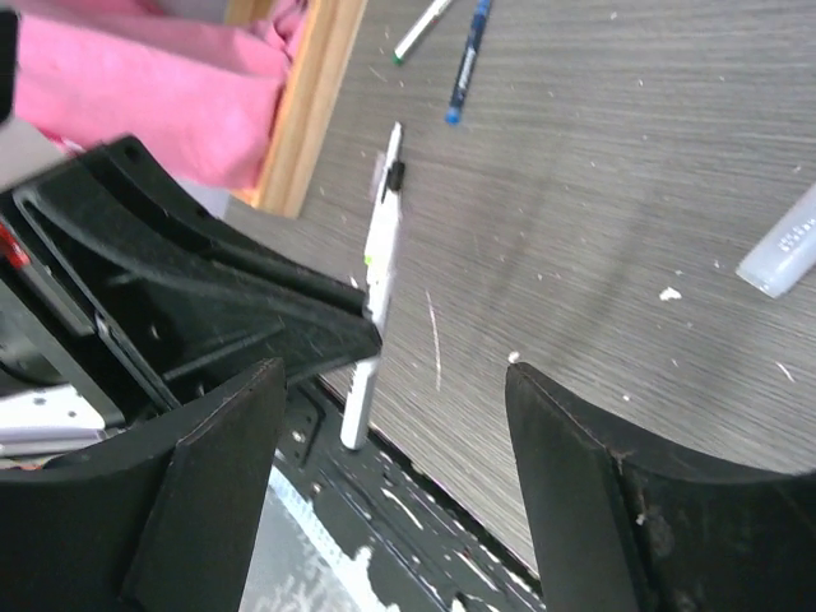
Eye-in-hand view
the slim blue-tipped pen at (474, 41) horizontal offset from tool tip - right 6 cm
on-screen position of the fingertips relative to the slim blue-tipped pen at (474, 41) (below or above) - below
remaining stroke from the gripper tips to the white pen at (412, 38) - 39 cm
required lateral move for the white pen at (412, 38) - right
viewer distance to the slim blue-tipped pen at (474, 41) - 39 cm
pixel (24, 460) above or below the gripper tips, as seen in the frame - below
